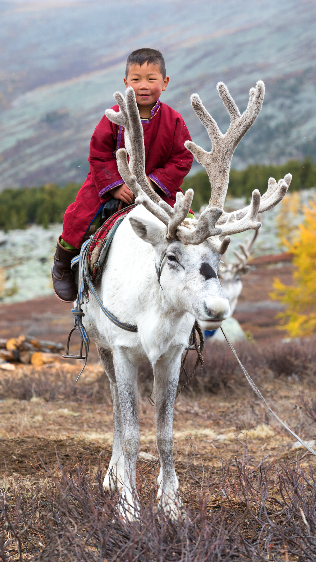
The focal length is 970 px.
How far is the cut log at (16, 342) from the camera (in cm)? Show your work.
Endpoints: (5, 345), (25, 339)
Physical size ≈ 41.7 cm
Apparent size = √((25 - 5)² + (345 - 339)²) = 21 px
Depth = focal length × physical size / apparent size = 970 × 41.7 / 21 = 1926.1 cm
